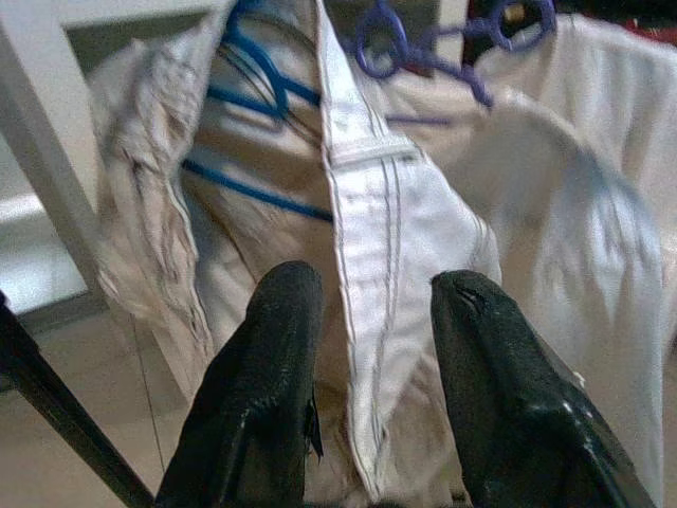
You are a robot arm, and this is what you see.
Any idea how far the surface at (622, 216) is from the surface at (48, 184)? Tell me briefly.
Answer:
From the surface at (622, 216) to the surface at (48, 184) it is 39.9 in.
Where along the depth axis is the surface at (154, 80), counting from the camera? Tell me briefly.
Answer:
From the viewpoint of this photo, the surface at (154, 80) is 9.3 in away.
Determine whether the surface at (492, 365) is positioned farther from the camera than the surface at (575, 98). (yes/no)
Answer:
no
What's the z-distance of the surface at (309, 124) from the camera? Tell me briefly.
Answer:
The distance between the lens and the surface at (309, 124) is 9.1 in.
